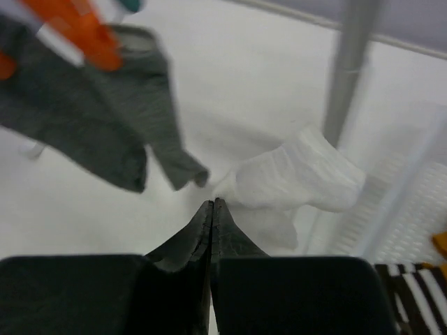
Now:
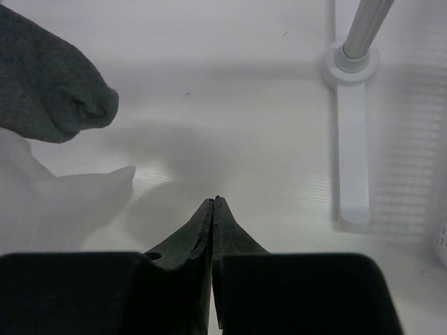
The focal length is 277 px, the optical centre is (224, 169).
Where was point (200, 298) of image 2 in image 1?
on the gripper
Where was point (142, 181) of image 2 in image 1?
[157, 187]
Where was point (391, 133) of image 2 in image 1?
[337, 221]
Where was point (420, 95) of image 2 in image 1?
[370, 201]
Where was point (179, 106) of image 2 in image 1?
[201, 145]
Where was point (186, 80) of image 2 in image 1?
[212, 129]
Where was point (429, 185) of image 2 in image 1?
hidden
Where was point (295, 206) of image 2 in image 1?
hidden
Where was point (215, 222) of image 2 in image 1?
on the gripper
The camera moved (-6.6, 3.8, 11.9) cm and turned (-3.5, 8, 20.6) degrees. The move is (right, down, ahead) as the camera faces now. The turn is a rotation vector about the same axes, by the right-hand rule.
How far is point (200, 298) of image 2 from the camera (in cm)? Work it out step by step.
Match in image 1: it moves with the camera, so can't triangulate
Depth by eye: about 7.0 cm
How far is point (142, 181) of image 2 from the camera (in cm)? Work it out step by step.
Match in image 1: (157, 187)
Lens distortion: small
Corrected for the turn = (157, 187) rotated by (3.5, -8, -20.6) degrees = (124, 201)
Parallax in y = 201 - 181 = 20 px
Pixels from centre = 201 - 169 = 32 px
Depth = (focal length * move down - pixels from centre * move ahead) / parallax = (277 * 3.8 - 32 * 11.9) / 20 = (1052.6 - 380.8) / 20 = 671.8 / 20 = 33.6 cm
